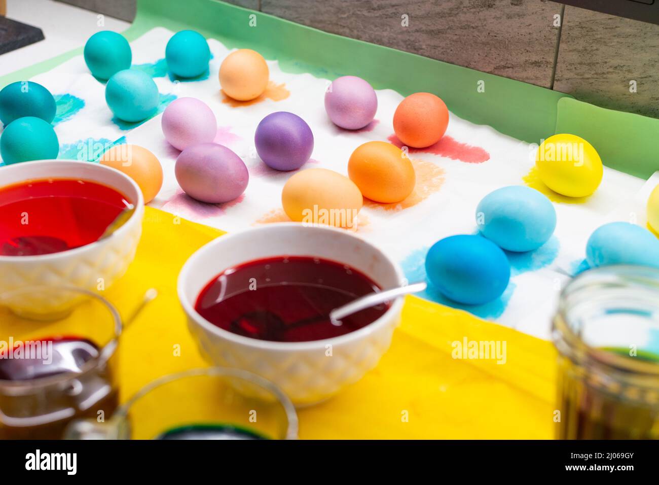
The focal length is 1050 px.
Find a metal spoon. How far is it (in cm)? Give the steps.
Location: (373, 301)
Edges: (329, 316), (425, 282)
Size in pixels = √((425 - 329)² + (316 - 282)²) = 102 px
True size ≈ 5.7 cm
Depth = focal length × true size / size in pixels = 1050 × 5.7 / 102 = 58.7 cm
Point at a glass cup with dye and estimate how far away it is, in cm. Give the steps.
Location: (198, 410)
Edges: (68, 428), (289, 403)
Size in pixels = √((289 - 68)² + (428 - 403)²) = 222 px
True size ≈ 11.0 cm
Depth = focal length × true size / size in pixels = 1050 × 11.0 / 222 = 52.0 cm
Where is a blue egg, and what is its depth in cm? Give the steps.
Location: (468, 269)
Edges: (426, 257), (509, 280)
Size in pixels = √((509 - 426)² + (280 - 257)²) = 86 px
True size ≈ 6.3 cm
Depth = focal length × true size / size in pixels = 1050 × 6.3 / 86 = 76.9 cm
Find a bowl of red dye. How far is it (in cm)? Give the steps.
Location: (290, 306)
Edges: (178, 286), (397, 324)
Size in pixels = √((397 - 178)² + (324 - 286)²) = 222 px
True size ≈ 12.9 cm
Depth = focal length × true size / size in pixels = 1050 × 12.9 / 222 = 61.0 cm
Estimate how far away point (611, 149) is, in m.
0.98
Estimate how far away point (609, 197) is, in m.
0.94
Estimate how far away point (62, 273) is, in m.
0.63
